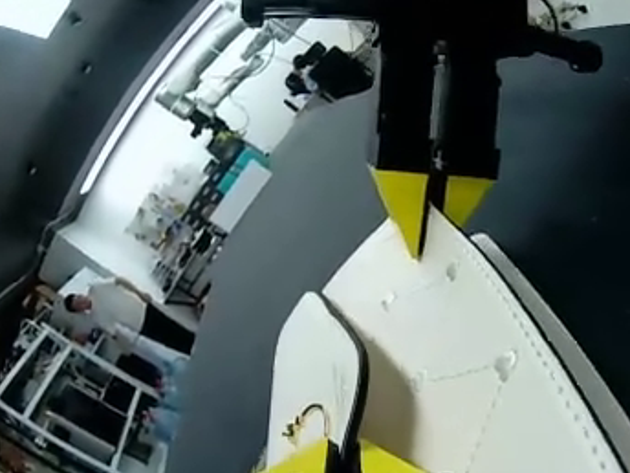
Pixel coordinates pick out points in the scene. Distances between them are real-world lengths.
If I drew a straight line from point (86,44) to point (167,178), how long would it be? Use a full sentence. The distance separating point (86,44) and point (167,178) is roughly 256 centimetres.
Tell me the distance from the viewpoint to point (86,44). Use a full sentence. Measured from the camera, point (86,44) is 441 centimetres away.
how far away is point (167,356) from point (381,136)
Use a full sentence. A string stretched from point (381,136) to point (167,356) would measure 465 centimetres.
